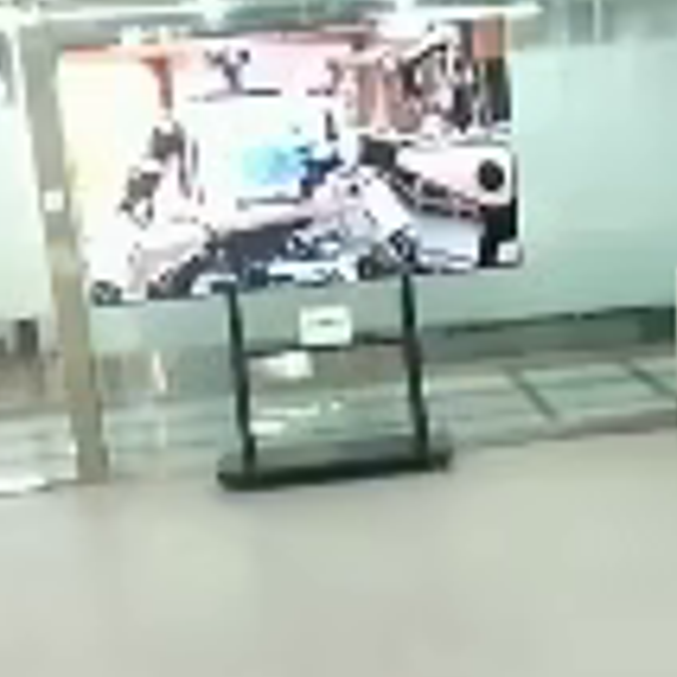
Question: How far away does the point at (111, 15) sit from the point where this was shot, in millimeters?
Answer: 4499 mm

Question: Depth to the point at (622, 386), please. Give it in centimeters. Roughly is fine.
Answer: 520 cm

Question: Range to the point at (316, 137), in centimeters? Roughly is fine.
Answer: 453 cm

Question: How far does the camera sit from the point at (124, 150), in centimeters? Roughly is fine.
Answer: 451 cm

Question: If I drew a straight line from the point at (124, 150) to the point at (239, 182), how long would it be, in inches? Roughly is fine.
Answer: 14 in

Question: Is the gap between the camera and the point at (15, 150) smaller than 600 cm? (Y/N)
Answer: Y

